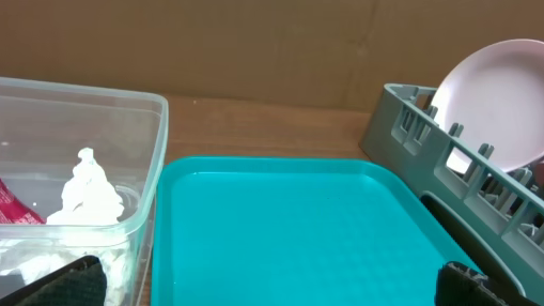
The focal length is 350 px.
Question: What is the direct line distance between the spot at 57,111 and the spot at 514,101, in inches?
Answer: Approximately 20.4 in.

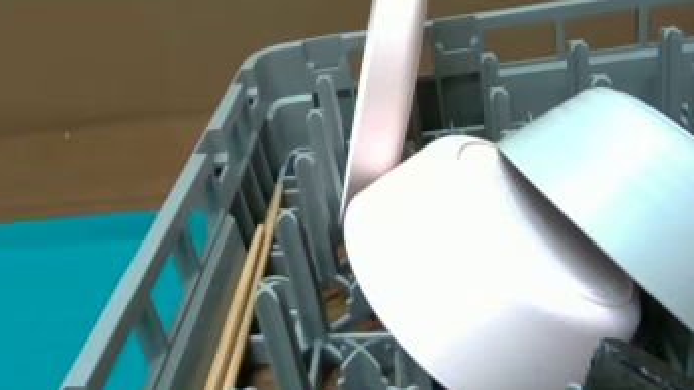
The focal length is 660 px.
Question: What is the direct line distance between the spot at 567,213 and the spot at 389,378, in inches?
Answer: Approximately 5.0 in.

